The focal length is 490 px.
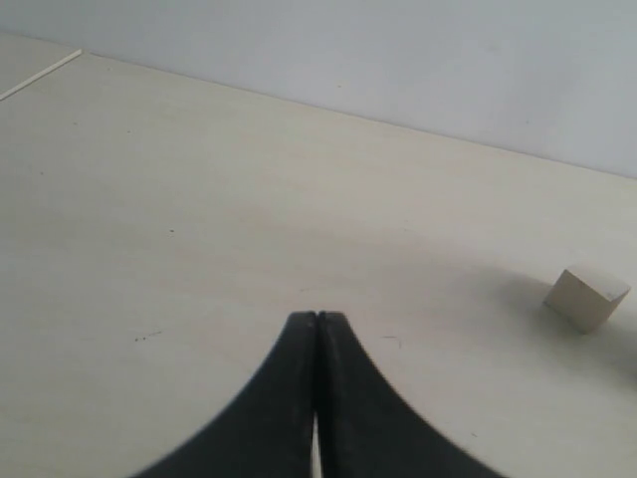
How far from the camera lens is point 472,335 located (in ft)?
1.242

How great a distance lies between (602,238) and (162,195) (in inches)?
17.88

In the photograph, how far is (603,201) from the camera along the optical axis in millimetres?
595

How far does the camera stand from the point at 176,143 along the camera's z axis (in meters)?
0.532

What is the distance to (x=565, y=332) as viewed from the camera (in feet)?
1.311

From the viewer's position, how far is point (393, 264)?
43.1cm

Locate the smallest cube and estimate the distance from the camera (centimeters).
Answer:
(587, 299), 39.4 centimeters

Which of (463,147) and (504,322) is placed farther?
(463,147)

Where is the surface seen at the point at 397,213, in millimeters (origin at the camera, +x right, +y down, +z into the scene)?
(82, -3, 496)

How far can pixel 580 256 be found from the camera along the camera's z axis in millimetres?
491

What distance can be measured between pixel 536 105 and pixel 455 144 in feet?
0.357

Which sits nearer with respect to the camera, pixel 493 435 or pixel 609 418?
pixel 493 435

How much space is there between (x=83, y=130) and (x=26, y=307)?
9.79 inches

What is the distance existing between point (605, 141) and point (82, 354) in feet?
2.123

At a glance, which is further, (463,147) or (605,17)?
(463,147)

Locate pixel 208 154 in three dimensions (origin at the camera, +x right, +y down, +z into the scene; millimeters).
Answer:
(-116, -66, 524)

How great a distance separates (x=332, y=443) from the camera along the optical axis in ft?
0.240

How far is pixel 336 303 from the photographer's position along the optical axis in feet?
1.247
